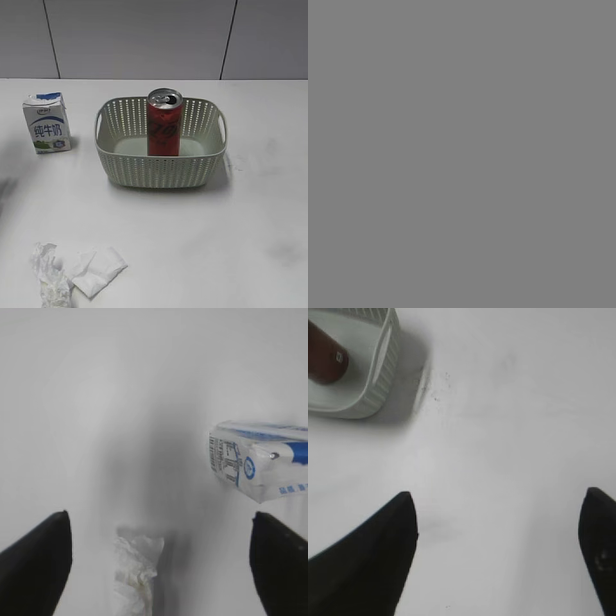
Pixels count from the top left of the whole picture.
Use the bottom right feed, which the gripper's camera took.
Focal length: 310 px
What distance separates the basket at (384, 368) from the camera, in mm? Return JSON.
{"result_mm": 336}
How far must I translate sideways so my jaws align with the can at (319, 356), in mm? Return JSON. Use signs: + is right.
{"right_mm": -186}
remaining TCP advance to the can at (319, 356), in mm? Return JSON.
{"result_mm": 253}
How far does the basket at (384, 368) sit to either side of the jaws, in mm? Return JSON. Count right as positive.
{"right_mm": -118}
